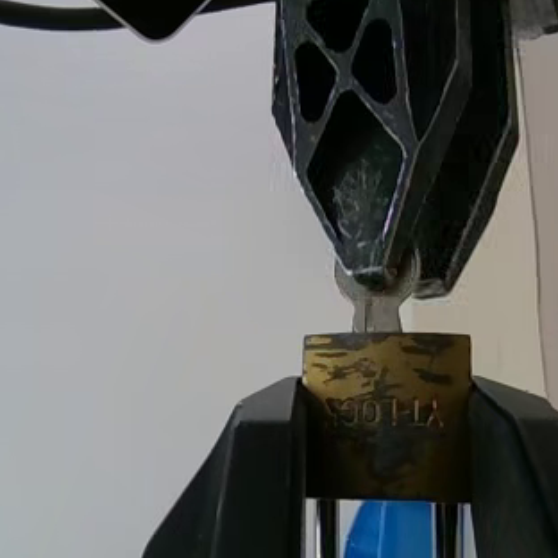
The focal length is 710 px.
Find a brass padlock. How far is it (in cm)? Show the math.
Pixel: (388, 414)
Edges: (386, 333), (386, 498)
Span in the image = 498 − 333 = 165 px
True span ≈ 2.1 cm
Depth = focal length × true span / span in the image = 710 × 2.1 / 165 = 9.0 cm
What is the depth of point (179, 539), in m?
0.067
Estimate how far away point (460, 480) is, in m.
0.091
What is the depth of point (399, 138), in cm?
8.7
